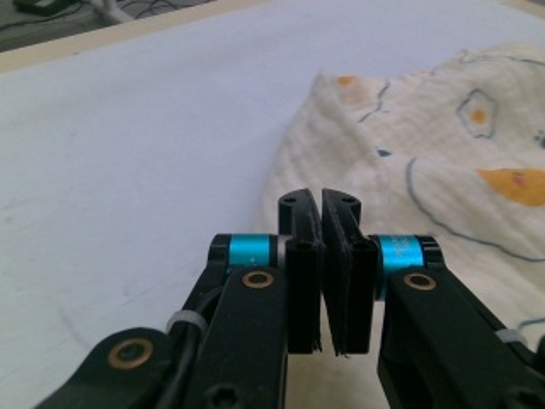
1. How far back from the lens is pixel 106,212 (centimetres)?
Roughly 18 cm from the viewpoint.
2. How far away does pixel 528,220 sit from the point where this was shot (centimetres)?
I'd say 16 cm.
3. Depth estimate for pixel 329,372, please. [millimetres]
134 mm from the camera.
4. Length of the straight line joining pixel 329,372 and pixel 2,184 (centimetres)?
Around 18 cm, point to point.
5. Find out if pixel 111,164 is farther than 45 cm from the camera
nope
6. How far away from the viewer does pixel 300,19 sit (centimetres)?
33 cm, roughly.
